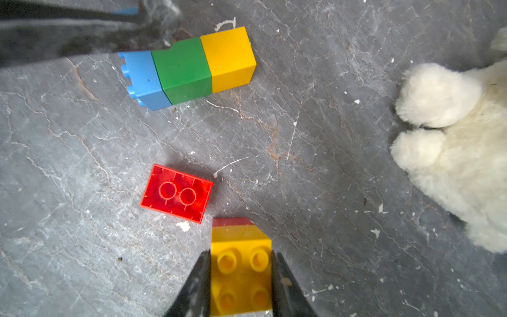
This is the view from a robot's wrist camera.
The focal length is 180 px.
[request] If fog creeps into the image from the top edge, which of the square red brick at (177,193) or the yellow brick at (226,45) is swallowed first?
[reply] the yellow brick
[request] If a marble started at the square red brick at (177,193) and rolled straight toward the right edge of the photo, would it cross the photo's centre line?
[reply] yes
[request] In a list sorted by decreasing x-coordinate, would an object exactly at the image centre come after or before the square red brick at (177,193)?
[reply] before
